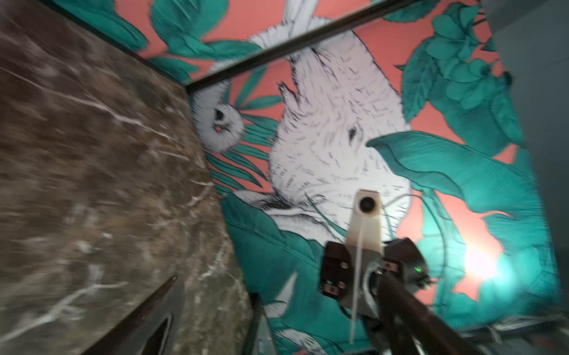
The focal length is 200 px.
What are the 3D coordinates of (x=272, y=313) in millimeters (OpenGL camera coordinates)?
(-23, -487, -731)

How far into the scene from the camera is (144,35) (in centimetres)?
44.5

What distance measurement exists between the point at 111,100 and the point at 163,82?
20.6cm

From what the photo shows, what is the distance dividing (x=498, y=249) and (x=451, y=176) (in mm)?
259

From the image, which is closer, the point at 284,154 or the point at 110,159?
the point at 110,159

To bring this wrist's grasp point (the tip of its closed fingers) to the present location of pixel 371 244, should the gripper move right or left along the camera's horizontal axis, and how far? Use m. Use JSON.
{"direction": "right", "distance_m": 0.119}

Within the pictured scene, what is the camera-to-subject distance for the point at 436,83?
2.015 feet

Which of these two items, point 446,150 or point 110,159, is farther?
point 446,150

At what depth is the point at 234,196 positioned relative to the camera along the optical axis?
0.72 metres

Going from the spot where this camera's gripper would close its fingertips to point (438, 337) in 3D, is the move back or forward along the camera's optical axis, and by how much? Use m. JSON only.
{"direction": "back", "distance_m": 0.035}

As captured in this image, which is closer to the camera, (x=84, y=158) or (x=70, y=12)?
(x=84, y=158)

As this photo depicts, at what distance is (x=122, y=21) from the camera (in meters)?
0.40

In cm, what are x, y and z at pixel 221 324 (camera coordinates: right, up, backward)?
(-13.4, -33.9, -47.1)

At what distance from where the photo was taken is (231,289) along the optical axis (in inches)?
21.95

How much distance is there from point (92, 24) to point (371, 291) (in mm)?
623

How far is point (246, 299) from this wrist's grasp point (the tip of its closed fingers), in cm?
62.8

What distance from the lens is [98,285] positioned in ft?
0.83

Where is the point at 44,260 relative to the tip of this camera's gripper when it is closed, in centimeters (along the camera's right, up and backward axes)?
(-24.7, -3.8, -11.7)

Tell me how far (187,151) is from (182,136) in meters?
0.04

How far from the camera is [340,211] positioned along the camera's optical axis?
2.217 feet

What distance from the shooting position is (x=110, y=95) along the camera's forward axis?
352 mm

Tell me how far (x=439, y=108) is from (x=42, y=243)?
2.918 feet

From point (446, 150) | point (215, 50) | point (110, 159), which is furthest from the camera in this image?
point (446, 150)

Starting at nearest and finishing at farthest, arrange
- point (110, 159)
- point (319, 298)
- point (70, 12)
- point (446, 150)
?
point (110, 159) → point (70, 12) → point (446, 150) → point (319, 298)

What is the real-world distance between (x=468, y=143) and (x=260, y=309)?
83.4 cm

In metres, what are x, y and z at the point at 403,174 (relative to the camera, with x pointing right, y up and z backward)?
(0.400, -0.009, -0.640)

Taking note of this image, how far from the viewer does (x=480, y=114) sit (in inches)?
23.74
